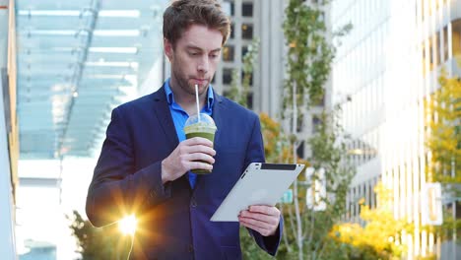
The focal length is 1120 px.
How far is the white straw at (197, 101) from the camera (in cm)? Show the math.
Edge pixels: (196, 84), (199, 122)
Actual size ≈ 11.4 cm
Apparent size = √((199 - 196)² + (122 - 84)²) = 38 px
Depth = focal length · actual size / apparent size = 1120 · 11.4 / 38 = 336.0 cm
